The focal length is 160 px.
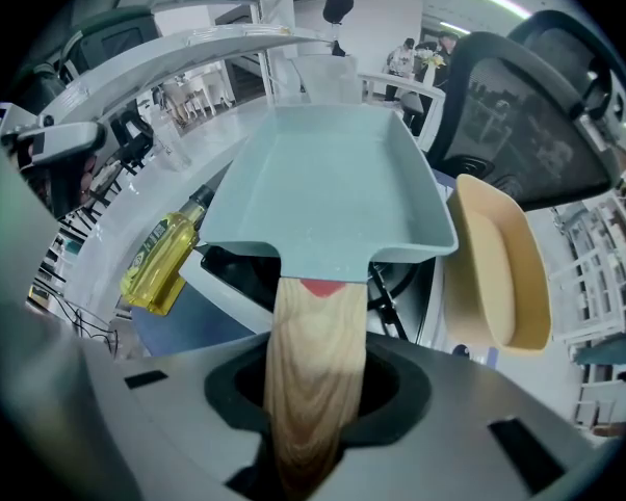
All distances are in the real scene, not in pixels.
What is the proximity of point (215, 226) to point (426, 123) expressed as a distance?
2441 millimetres

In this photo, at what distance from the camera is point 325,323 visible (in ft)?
0.228

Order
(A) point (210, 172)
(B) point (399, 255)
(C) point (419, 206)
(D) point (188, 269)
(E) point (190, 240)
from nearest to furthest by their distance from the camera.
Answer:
1. (B) point (399, 255)
2. (C) point (419, 206)
3. (D) point (188, 269)
4. (E) point (190, 240)
5. (A) point (210, 172)

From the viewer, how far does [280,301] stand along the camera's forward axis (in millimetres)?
76

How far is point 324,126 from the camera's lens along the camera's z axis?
0.173 meters

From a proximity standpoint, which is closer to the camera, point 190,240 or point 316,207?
point 316,207

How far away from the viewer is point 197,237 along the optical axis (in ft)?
0.735

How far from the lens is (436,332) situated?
0.103 m

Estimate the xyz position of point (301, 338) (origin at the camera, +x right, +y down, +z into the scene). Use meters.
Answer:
(-0.006, 0.041, 0.067)

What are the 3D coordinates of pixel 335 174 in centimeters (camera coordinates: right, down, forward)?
(2.2, -7.9, 15.2)

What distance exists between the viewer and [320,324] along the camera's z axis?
69mm

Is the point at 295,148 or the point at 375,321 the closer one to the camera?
the point at 375,321

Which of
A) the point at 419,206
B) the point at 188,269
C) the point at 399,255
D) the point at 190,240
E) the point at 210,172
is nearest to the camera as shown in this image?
the point at 399,255

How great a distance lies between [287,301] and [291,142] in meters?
0.187

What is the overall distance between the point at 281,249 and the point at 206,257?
116 millimetres

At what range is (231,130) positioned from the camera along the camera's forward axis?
55.1cm

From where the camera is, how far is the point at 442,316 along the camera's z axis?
107mm

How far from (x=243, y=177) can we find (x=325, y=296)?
0.132 m

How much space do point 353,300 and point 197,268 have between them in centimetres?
16.2

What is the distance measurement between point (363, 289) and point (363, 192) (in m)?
0.104

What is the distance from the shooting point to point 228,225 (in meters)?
0.126

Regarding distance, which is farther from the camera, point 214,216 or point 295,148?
point 295,148

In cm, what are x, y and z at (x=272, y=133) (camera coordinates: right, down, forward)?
(-5.1, -14.5, 16.7)
